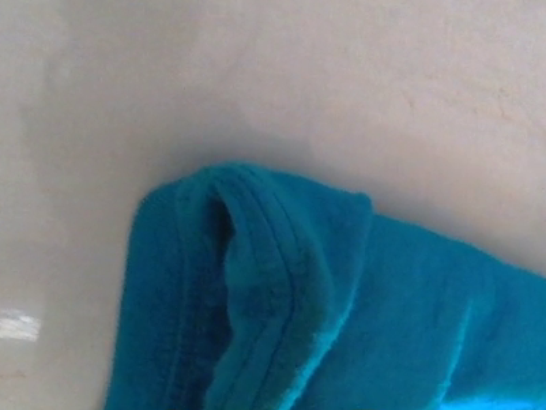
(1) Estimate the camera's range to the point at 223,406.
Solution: That's 93 millimeters.
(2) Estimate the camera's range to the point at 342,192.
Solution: That's 120 millimeters.
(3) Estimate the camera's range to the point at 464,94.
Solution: That's 139 millimeters.
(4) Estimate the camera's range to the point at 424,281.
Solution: That's 120 millimeters.
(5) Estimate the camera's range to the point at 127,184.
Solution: That's 126 millimeters.
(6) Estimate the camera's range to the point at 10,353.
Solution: That's 133 millimeters.
